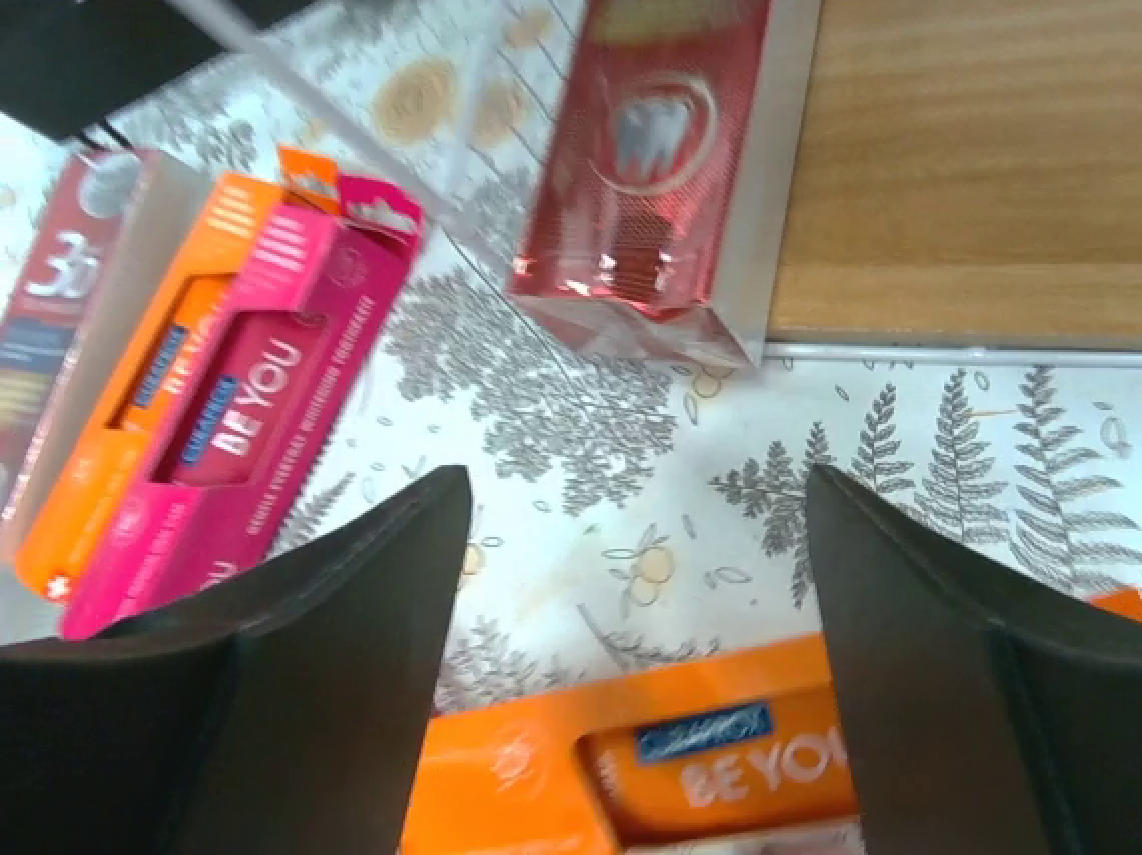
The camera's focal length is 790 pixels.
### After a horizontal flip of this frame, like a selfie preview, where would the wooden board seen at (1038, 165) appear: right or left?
Left

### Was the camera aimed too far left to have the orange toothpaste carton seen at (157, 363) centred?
No

